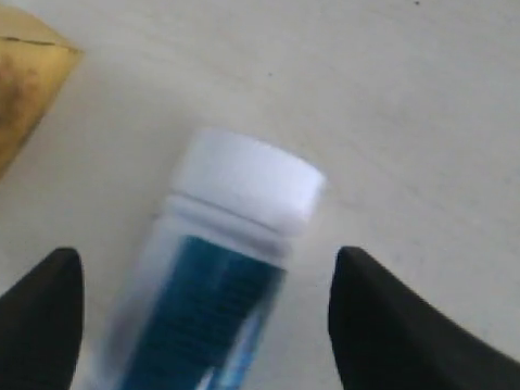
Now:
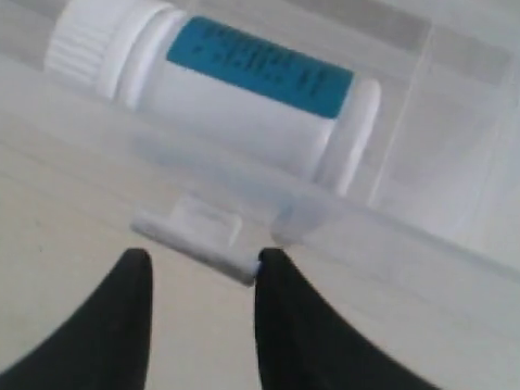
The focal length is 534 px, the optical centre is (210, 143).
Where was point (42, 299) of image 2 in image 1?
[427, 88]
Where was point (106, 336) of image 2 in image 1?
on the gripper
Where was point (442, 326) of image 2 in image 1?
out of view
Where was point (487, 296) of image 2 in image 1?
out of view
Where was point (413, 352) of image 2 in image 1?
out of view
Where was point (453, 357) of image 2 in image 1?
out of view
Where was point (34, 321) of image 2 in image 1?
[416, 123]
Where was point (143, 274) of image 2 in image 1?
on the gripper
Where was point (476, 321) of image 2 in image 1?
out of view
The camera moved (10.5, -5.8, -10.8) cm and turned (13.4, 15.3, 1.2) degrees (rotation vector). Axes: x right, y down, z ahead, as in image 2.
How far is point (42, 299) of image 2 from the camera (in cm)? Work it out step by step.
Same point in image 1: (427, 88)
Lens distortion: small
Without the rotation = (427, 88) rotated by (-13.4, -15.3, -1.2) degrees = (274, 211)
Shift in x = 274 − 42 = 232 px
Pixels from centre = 274 − 210 = 64 px
Depth = (focal length × move right − pixels from centre × move ahead) ÷ shift = (534 × 10.5 − 64 × (-10.8)) ÷ 232 = (5607 − (-691.2)) ÷ 232 = 6298.2 ÷ 232 = 27.1 cm
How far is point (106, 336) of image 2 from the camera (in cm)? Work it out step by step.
Same point in image 1: it moves with the camera, so can't triangulate
Estimated depth ≈ 8.0 cm
